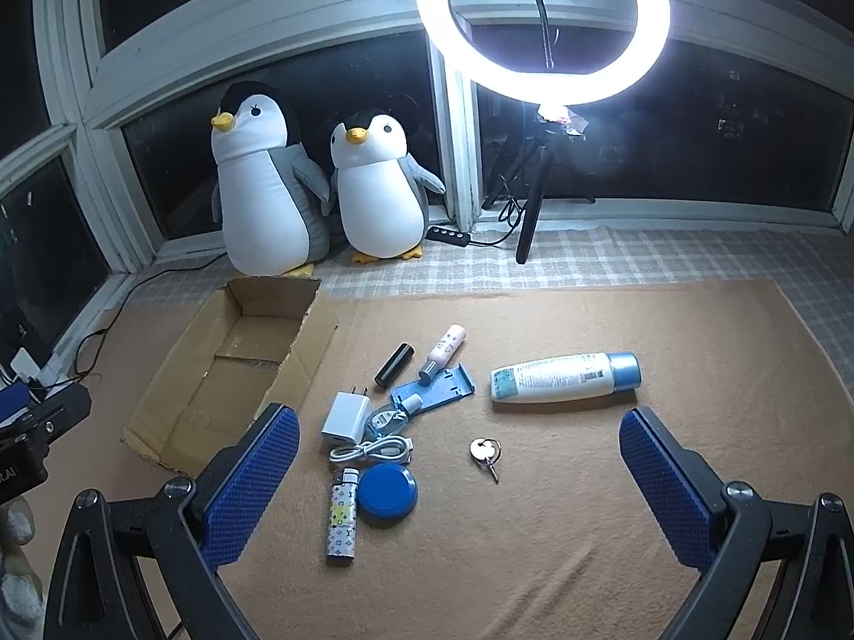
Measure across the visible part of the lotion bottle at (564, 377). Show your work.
Real size ~ 4.4 cm
Edges: (562, 355), (567, 402)
Size in pixels = sqrt((567 - 562)**2 + (402 - 355)**2) = 47 px
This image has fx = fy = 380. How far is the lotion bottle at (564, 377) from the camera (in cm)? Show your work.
Depth = focal length * real size / size in pixels = 380 * 4.4 / 47 = 35.6 cm
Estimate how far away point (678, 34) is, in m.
0.399
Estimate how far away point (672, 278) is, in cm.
47.3
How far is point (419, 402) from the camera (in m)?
0.345
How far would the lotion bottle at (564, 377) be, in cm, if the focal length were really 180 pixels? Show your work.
Depth = focal length * real size / size in pixels = 180 * 4.4 / 47 = 16.9 cm
